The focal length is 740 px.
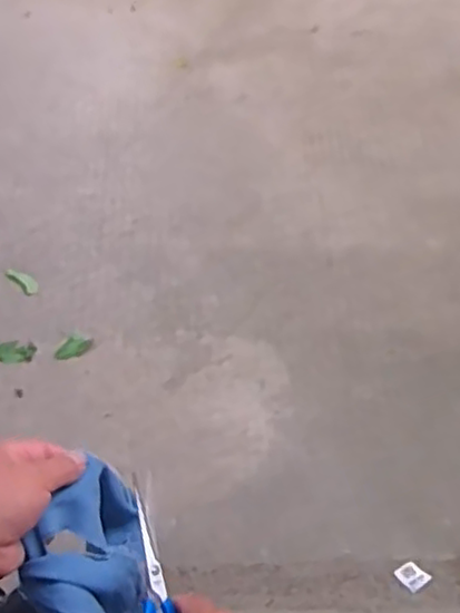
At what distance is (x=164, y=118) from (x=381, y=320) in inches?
29.50

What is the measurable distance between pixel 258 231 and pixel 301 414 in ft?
1.373

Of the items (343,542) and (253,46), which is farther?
(253,46)

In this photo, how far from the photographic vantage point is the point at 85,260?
56.50 inches

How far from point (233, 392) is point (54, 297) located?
1.284 feet

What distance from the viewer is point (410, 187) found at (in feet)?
5.248

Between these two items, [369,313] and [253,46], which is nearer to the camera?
[369,313]

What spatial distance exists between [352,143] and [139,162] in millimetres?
461

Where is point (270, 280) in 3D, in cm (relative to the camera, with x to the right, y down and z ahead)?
(7.4, -4.5, 143.2)

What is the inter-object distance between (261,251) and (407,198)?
0.330 metres

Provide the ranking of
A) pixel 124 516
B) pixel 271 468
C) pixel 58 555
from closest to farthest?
pixel 58 555 → pixel 124 516 → pixel 271 468

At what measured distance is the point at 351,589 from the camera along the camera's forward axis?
41.31 inches

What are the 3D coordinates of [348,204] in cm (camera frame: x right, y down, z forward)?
(23.3, -19.7, 156.5)

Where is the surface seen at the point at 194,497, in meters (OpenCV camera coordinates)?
(-0.055, 0.299, 1.139)

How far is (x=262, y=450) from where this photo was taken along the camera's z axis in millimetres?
1193

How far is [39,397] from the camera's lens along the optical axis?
1.245 meters

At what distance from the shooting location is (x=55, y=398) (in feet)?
4.095

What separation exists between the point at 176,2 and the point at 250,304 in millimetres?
1079

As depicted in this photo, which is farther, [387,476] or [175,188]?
[175,188]

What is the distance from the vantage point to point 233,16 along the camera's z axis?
210.5 centimetres

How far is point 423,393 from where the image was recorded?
1.305m

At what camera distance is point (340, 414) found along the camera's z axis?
1.268 meters

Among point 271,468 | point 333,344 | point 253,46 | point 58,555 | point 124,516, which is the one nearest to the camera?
point 58,555
